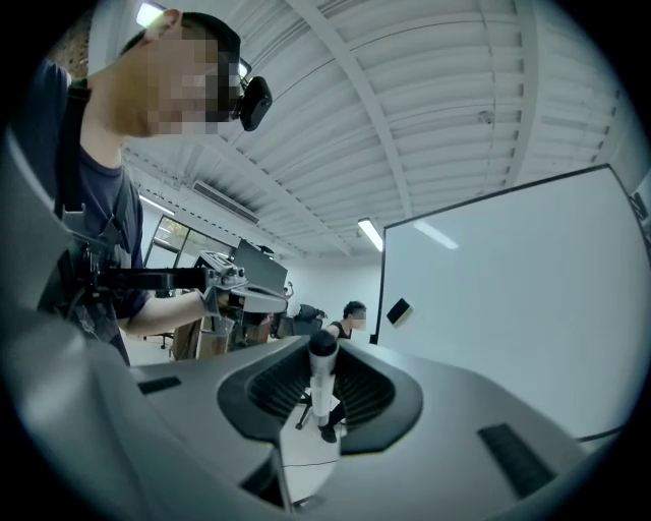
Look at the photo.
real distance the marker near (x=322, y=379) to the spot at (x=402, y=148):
203.6 centimeters
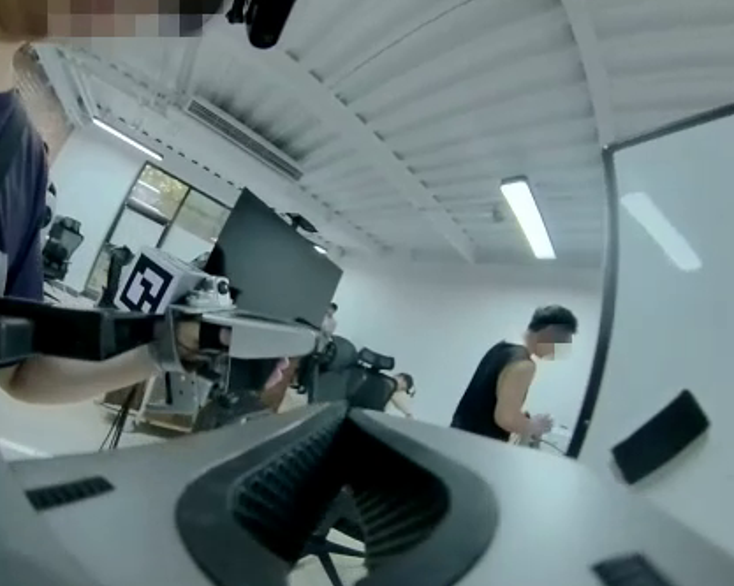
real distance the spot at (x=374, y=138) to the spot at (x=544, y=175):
152.0 centimeters
